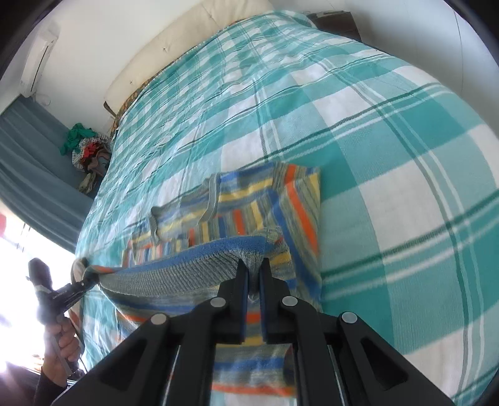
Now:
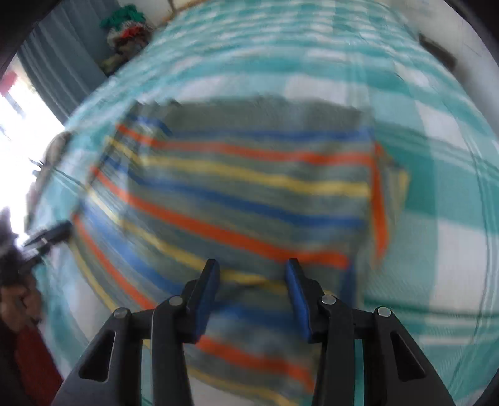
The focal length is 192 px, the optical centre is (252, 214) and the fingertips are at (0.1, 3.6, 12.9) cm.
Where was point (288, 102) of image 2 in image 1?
[224, 174]
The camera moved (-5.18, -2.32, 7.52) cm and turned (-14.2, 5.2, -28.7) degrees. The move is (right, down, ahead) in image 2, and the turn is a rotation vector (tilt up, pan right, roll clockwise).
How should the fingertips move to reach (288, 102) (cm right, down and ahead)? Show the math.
Same point in image 1: (224, 174)
Lens distortion: too large to triangulate
Depth ≈ 17.4 cm
Right of the camera ≈ 3.8 cm
Down from the camera ≈ -11.7 cm
From the fingertips = (right, down, depth) − fingertips = (3.8, -11.7, 17.4) − (0.1, 3.6, 12.9) = (3.7, -15.3, 4.5) cm
Between the fingers? no
